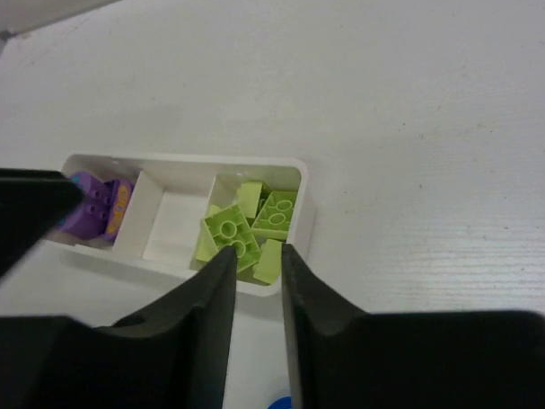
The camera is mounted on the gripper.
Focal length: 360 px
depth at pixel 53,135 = 496 mm.
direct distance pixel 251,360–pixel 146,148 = 264 mm.
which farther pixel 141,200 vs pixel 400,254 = Pixel 141,200.
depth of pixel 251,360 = 275 mm.
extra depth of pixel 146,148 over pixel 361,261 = 138 mm.
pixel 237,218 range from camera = 269 mm.
